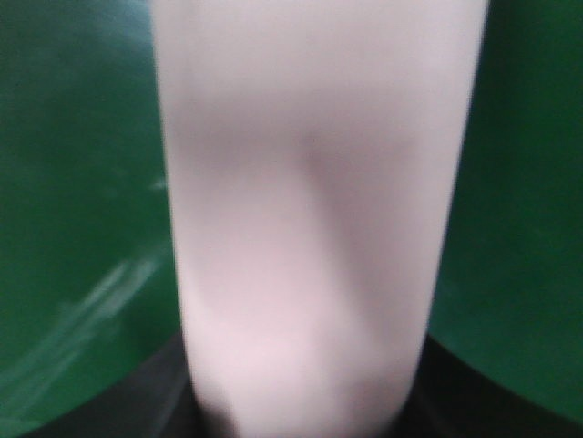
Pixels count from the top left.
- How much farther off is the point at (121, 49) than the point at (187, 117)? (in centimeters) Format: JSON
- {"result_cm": 4}
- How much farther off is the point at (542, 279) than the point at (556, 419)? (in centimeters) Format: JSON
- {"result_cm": 6}
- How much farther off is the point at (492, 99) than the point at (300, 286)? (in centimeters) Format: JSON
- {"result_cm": 4}
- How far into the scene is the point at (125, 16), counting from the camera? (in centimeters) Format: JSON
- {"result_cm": 11}
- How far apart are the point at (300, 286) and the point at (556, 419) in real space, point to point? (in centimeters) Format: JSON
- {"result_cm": 4}
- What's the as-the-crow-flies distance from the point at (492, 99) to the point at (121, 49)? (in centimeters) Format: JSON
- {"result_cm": 9}
